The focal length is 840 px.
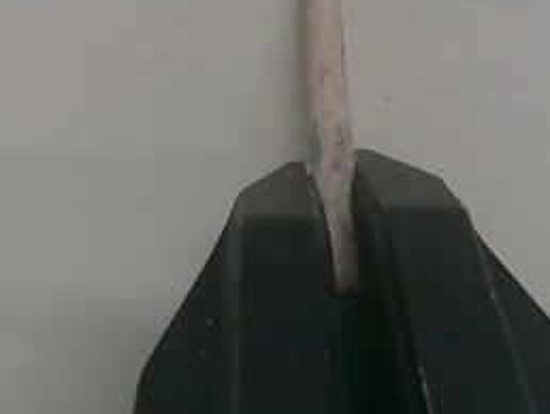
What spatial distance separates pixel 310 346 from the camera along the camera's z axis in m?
0.065

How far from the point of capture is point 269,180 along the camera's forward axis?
0.090m

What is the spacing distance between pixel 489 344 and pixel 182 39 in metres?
0.061

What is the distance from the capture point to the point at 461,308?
6.8 centimetres

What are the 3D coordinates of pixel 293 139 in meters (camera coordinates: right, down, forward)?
(0.002, -0.008, 0.101)

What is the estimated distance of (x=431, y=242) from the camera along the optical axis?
7.4 centimetres

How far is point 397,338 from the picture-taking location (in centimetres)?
6.7

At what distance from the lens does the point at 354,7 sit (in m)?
0.108

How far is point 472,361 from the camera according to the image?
0.065m

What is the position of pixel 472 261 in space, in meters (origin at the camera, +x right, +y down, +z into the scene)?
(0.017, 0.004, 0.072)

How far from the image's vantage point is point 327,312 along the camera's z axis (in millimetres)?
68

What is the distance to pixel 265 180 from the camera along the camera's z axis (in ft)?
0.296

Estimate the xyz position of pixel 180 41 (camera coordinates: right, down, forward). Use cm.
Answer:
(-1.3, -2.2, 11.0)
